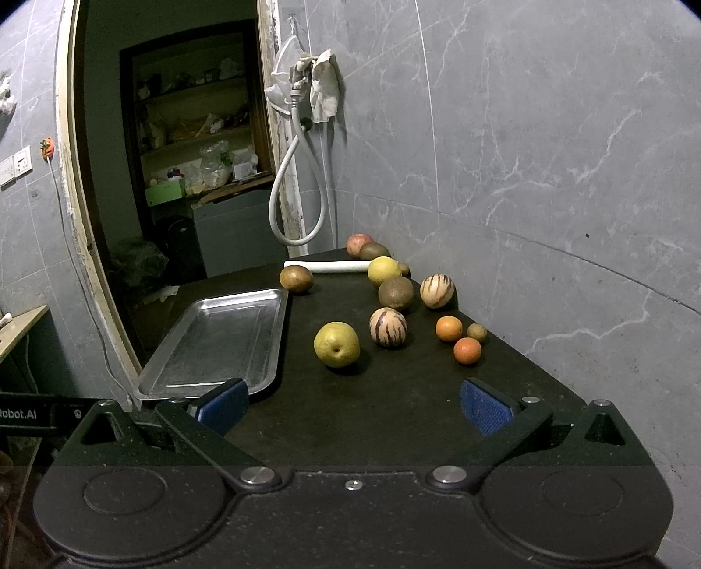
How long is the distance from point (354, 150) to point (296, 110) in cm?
21.2

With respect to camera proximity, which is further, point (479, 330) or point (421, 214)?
point (421, 214)

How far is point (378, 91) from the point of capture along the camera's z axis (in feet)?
1.784

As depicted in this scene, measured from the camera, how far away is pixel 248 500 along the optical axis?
1.84 inches

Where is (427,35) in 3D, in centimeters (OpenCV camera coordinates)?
(11.0, -39.1, 35.7)

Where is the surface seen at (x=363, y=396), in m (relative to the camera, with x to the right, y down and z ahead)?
(0.012, 0.105, 0.349)

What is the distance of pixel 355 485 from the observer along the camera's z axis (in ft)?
0.174

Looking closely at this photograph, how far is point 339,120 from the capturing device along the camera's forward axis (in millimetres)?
770

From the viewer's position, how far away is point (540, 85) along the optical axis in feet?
0.782

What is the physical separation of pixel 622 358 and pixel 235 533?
345 mm

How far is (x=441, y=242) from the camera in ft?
1.667

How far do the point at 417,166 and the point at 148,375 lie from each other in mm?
532

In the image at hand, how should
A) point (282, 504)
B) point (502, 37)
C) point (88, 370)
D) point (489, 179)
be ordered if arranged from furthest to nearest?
point (88, 370), point (489, 179), point (502, 37), point (282, 504)

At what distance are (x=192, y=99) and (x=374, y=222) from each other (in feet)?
6.265

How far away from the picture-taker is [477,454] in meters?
0.063

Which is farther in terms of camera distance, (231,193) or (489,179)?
(231,193)

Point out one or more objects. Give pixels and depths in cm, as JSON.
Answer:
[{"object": "white tube", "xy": [327, 266], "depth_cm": 68.7}, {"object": "red apple", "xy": [359, 244], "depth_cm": 73.5}, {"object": "grey wall", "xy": [548, 197], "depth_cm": 28.8}, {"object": "lemon", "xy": [384, 271], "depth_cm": 57.2}, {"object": "green pear", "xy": [336, 344], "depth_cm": 36.8}, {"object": "empty steel tray", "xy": [219, 342], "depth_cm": 48.5}]

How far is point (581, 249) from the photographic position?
266mm
